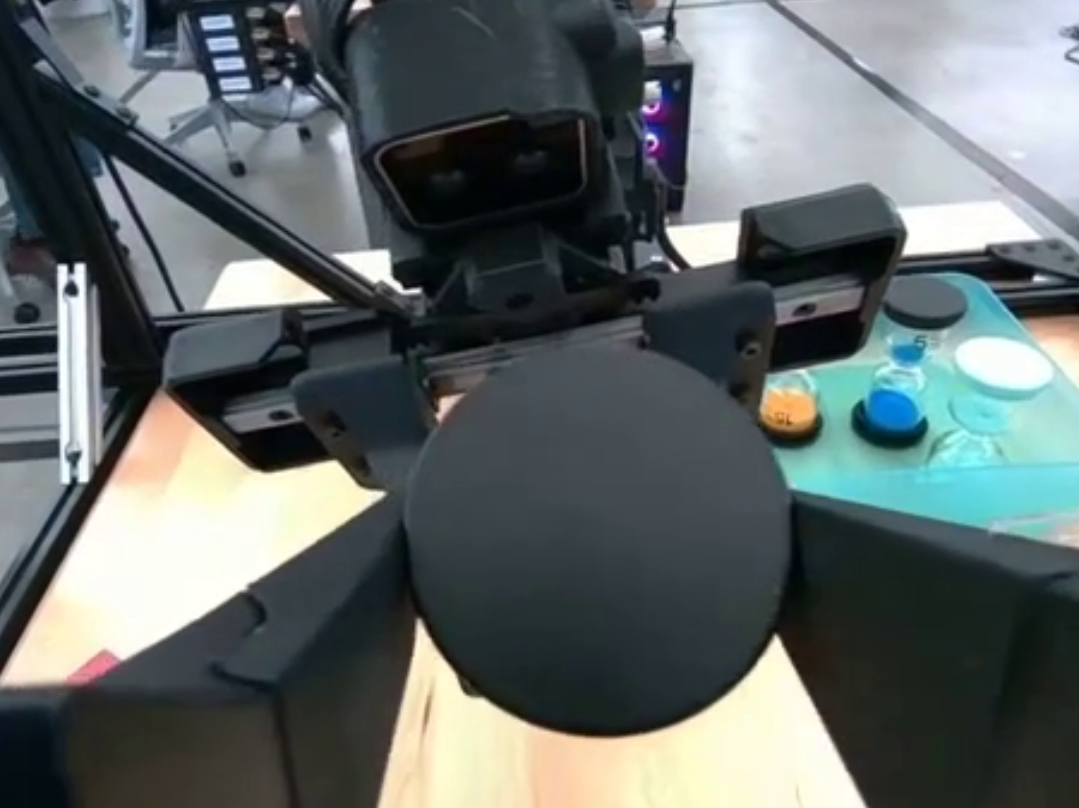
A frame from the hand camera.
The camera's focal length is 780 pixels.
Please check if the round black cap seen at (600, 492)'s width goes beyond 2 cm. (Y/N)
Answer: Y.
From the camera, how far is the round black cap seen at (600, 492) in cm? Digits only.
Answer: 9.0
